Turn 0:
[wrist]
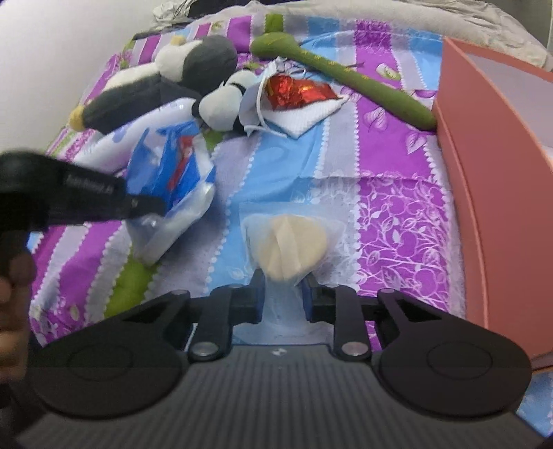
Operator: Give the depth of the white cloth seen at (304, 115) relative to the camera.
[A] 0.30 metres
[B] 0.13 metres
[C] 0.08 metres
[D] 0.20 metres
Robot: [A] 0.30 metres
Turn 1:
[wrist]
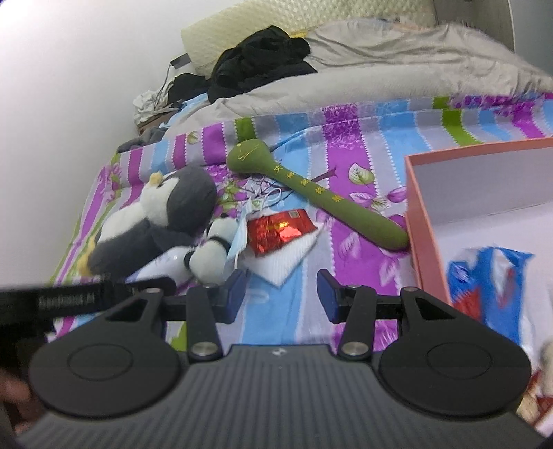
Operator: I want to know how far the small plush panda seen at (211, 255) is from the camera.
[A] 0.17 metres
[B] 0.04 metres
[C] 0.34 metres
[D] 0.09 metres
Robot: [C] 0.34 metres
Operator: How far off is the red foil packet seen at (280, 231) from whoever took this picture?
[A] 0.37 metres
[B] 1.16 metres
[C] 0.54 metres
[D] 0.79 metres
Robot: [A] 0.37 metres
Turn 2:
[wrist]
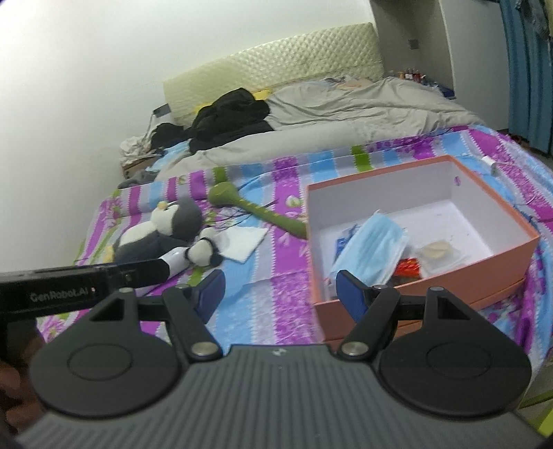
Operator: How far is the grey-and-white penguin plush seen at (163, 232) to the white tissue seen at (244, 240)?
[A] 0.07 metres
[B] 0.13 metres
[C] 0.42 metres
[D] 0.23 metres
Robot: [D] 0.23 metres
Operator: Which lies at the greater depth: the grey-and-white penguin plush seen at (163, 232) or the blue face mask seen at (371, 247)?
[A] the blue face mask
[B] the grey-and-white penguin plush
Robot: [B] the grey-and-white penguin plush
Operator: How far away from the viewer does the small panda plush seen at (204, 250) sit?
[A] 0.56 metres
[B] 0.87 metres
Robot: [A] 0.56 metres
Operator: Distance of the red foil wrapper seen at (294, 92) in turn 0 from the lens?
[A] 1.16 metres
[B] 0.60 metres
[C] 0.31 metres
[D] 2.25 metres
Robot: [C] 0.31 metres
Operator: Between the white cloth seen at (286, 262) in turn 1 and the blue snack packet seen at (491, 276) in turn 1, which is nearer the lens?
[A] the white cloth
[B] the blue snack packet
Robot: [B] the blue snack packet
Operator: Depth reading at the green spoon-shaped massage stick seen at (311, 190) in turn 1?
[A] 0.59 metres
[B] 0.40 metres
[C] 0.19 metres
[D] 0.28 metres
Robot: [B] 0.40 metres
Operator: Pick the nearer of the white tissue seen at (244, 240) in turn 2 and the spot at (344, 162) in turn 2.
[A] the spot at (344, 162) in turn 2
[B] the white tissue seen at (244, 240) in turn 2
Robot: [B] the white tissue seen at (244, 240) in turn 2
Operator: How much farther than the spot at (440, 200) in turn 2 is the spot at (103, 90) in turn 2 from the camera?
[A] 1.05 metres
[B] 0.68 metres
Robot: [A] 1.05 metres
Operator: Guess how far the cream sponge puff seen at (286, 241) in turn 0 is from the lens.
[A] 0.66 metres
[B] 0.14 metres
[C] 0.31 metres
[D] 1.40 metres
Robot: [B] 0.14 metres
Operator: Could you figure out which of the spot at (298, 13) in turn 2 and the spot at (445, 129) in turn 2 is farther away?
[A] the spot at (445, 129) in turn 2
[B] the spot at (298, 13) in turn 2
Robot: [B] the spot at (298, 13) in turn 2
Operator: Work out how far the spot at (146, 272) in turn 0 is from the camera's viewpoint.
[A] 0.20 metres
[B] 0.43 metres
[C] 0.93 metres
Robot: [A] 0.20 metres
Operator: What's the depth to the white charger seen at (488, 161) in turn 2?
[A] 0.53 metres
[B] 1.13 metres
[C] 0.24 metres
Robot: [A] 0.53 metres
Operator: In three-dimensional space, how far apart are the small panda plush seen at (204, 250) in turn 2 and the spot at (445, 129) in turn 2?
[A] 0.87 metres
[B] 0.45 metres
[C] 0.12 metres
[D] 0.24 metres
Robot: [A] 0.87 metres
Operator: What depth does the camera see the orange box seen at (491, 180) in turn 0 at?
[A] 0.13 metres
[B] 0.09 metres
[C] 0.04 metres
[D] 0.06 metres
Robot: [A] 0.13 metres
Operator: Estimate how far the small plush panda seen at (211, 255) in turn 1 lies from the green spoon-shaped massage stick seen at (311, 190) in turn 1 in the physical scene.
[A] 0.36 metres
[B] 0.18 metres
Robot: [B] 0.18 metres
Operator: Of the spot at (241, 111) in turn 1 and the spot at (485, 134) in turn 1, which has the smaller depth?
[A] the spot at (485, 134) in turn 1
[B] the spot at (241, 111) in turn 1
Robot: [A] the spot at (485, 134) in turn 1
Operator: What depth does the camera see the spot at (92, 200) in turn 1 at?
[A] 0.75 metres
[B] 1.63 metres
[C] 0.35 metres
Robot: [A] 0.75 metres
